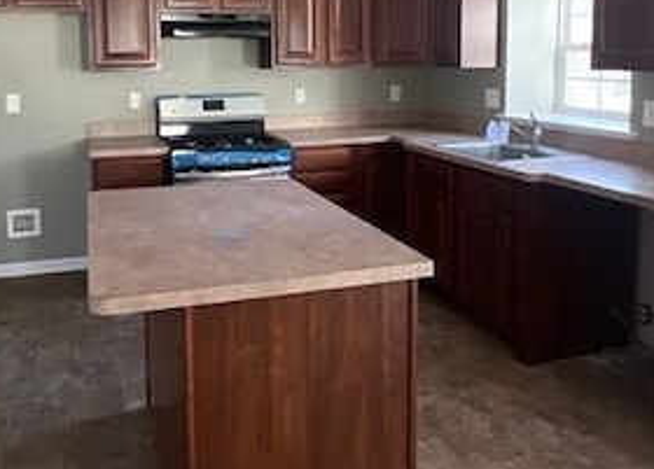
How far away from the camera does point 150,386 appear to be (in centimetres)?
250

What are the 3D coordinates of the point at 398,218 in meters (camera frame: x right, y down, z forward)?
(0.43, -0.13, 4.37)

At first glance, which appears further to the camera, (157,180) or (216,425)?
(157,180)

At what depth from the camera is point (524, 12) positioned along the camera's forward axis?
406cm

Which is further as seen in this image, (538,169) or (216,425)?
(538,169)

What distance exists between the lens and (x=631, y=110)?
3.40 metres

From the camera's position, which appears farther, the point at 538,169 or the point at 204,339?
the point at 538,169

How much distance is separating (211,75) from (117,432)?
257 centimetres

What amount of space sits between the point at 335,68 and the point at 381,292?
3272 millimetres

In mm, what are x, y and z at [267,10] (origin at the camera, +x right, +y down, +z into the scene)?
(-394, -1464, 4201)

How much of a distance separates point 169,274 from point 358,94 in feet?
11.6

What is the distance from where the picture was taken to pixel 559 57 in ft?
13.7

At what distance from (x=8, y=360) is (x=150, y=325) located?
125 centimetres

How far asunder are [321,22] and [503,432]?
2.76 metres

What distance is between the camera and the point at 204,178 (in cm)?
385

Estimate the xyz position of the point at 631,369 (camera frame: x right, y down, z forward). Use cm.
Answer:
(134, 57, 335)

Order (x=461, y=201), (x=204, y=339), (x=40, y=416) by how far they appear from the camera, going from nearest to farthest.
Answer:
1. (x=204, y=339)
2. (x=40, y=416)
3. (x=461, y=201)

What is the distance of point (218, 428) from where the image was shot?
1669 millimetres

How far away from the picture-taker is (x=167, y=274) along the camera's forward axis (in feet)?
5.23

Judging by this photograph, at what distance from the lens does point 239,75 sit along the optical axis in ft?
14.8

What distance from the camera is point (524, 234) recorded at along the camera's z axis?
128 inches

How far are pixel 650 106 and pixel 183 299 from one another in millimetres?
2645

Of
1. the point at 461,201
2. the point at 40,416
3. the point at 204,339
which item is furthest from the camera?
the point at 461,201
